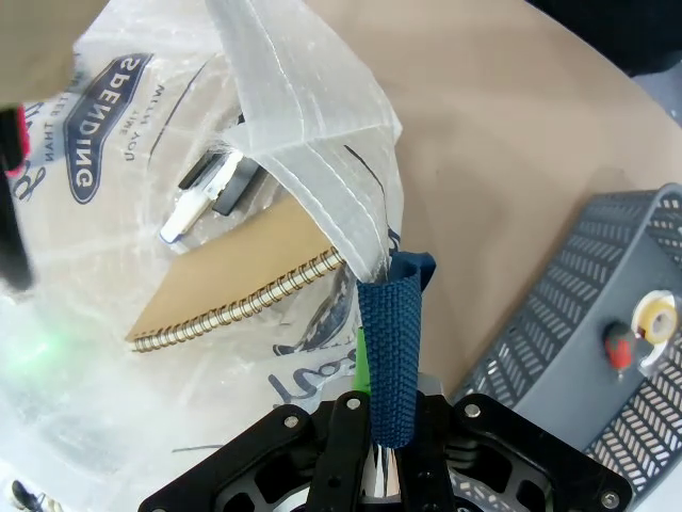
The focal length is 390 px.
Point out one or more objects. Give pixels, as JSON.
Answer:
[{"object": "tape roll", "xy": [650, 321]}]

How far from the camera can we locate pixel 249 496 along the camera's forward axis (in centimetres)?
8.1

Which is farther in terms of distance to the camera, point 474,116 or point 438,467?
point 474,116

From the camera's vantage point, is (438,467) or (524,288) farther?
(524,288)

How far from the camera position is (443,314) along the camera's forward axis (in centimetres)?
36.3

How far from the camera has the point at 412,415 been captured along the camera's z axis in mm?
89

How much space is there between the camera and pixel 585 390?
1.122ft

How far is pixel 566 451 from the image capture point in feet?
0.245

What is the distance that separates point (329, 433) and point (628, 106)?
1.376 ft

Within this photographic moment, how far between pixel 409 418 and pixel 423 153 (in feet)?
0.968

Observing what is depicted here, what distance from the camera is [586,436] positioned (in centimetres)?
35.1

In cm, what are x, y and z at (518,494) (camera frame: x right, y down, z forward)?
(4.4, 5.9, 7.9)

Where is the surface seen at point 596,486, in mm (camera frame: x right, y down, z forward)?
(54, 49, 61)

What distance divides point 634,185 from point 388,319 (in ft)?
1.256

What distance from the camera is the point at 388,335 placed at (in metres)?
0.086

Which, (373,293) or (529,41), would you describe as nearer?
(373,293)

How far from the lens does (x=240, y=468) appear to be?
8.0 cm

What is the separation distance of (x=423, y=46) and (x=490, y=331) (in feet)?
0.934
